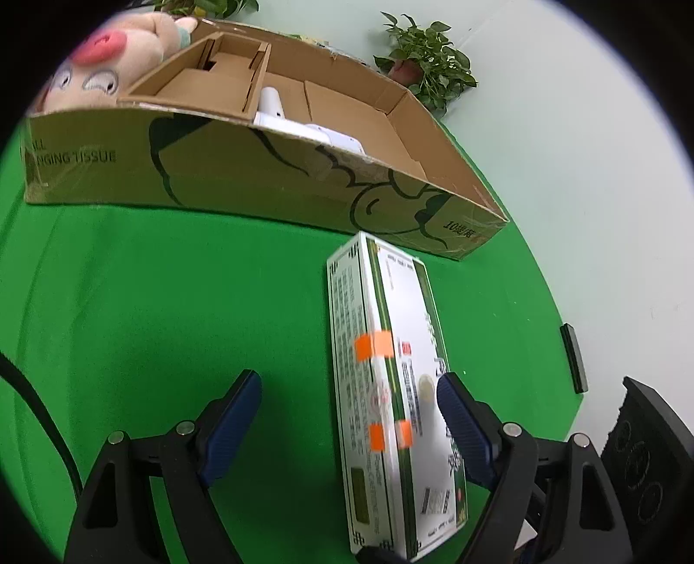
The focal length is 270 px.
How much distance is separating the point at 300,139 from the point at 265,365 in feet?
0.39

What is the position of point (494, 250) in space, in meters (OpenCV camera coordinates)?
(0.246, -0.085, 0.401)

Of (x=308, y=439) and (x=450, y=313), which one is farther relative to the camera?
(x=450, y=313)

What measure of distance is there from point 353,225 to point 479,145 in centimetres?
84.9

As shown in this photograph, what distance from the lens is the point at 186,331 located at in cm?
11.5

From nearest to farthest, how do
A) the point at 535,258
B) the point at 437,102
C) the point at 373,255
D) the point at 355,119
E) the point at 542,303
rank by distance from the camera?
the point at 373,255
the point at 355,119
the point at 542,303
the point at 535,258
the point at 437,102

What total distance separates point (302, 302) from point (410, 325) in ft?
0.21

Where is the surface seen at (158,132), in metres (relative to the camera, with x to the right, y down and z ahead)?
(-0.093, -0.082, 0.085)

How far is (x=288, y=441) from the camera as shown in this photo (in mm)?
119

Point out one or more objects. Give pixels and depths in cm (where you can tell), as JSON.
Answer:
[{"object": "plush pig", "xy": [103, 65]}, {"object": "long white-and-green medicine box", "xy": [382, 390], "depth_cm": 11.0}, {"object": "open cardboard box", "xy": [260, 173], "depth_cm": 13.3}, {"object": "cardboard divider", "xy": [208, 87]}]

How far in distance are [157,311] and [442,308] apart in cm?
22.3

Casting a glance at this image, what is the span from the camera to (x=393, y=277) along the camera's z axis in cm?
14.9

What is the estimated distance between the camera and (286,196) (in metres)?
0.16

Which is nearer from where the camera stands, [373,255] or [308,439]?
[308,439]

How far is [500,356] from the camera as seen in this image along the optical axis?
0.854ft

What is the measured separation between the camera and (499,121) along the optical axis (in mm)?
649

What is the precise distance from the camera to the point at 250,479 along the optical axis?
0.10m

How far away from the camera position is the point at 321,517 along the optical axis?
4.12 inches
